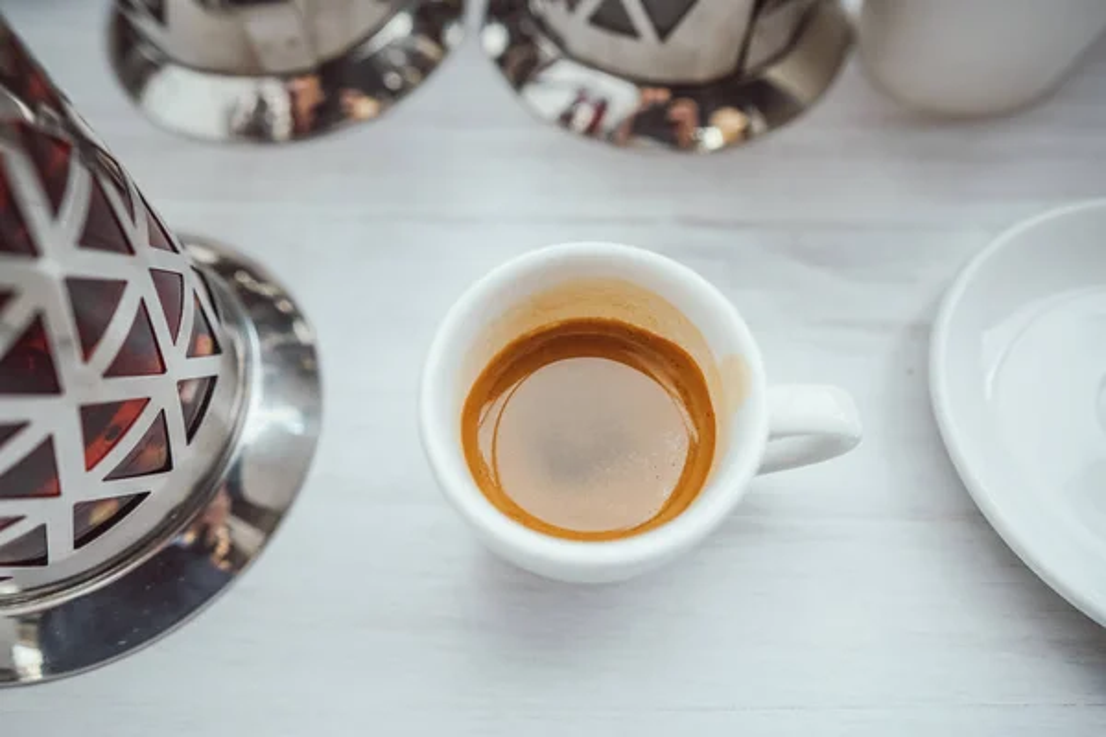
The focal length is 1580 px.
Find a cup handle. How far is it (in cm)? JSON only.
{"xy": [810, 426], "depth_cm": 29.6}
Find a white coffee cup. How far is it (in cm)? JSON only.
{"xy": [681, 321], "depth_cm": 31.3}
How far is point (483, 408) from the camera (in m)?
0.322
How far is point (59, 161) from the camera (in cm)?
26.4
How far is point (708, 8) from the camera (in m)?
0.359
